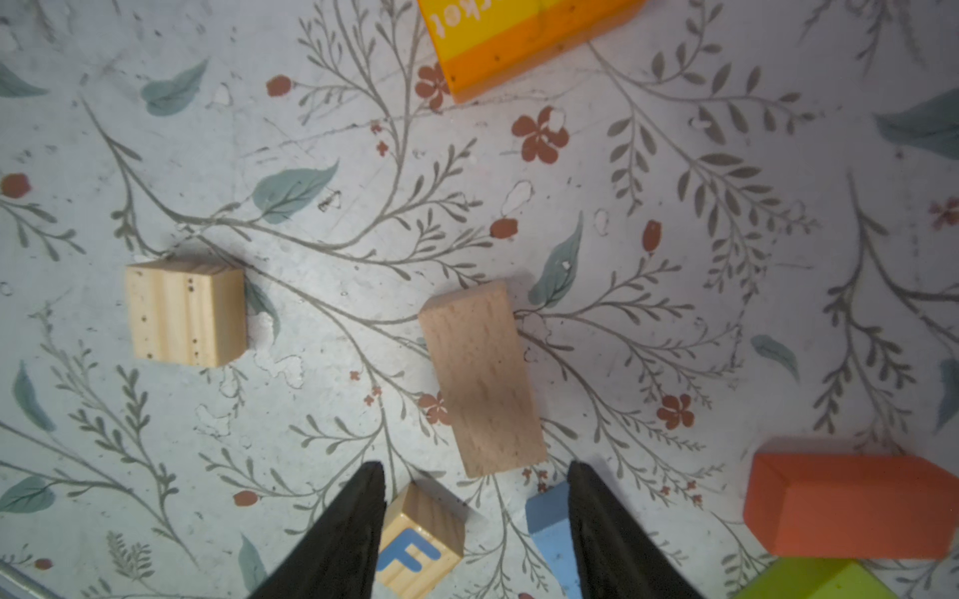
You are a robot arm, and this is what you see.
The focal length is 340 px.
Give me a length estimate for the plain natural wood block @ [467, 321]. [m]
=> 0.061 m.
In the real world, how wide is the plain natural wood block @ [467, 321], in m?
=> 0.029 m.
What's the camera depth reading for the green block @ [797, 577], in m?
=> 0.130 m.
